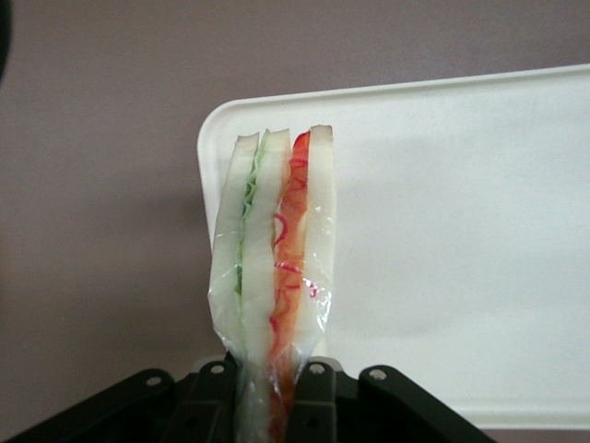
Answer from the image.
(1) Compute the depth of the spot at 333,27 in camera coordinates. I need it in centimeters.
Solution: roughly 24.0 centimeters
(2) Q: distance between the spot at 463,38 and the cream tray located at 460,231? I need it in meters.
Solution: roughly 0.130 meters
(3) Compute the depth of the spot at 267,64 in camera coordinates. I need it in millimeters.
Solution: roughly 249 millimeters
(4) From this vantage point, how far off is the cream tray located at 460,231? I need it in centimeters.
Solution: roughly 26.1 centimeters
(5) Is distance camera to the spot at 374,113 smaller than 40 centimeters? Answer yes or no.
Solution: yes
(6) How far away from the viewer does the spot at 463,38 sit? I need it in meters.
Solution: roughly 0.233 meters
